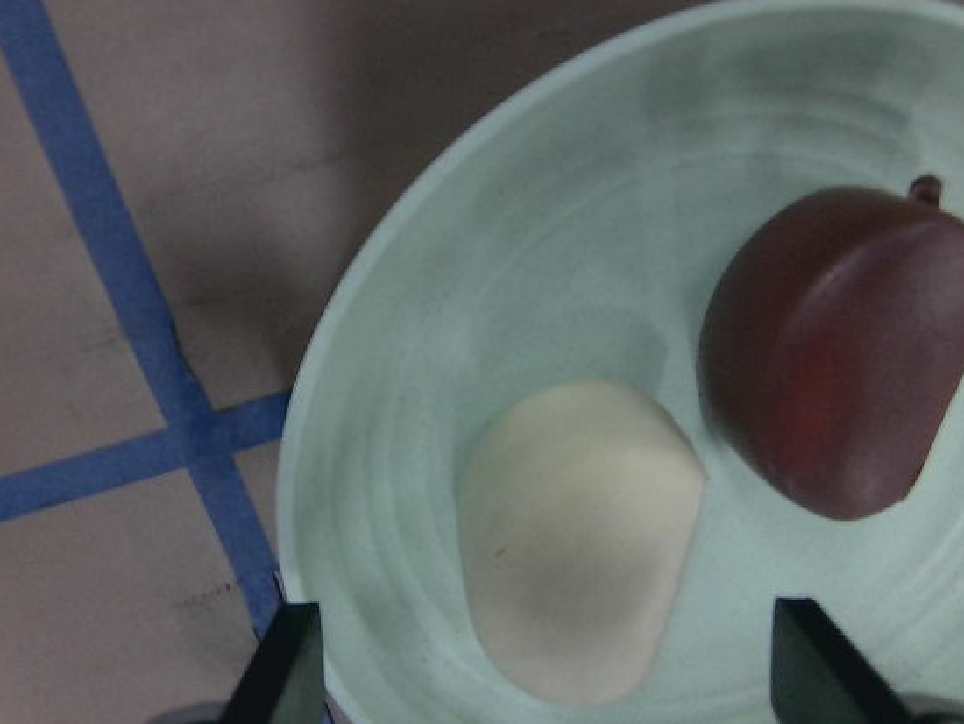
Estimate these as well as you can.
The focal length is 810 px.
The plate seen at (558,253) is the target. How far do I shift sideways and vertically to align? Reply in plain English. Getting the TCP in line with the plate seen at (558,253) takes 0.4 cm to the right and 7.4 cm up.
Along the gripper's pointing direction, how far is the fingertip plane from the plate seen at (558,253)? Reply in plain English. For the fingertips to be even with the plate seen at (558,253), the arm must advance 1.4 cm.
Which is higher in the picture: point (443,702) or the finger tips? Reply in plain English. The finger tips are higher in the picture.
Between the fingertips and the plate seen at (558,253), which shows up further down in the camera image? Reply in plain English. In the camera image, the fingertips appear further down.
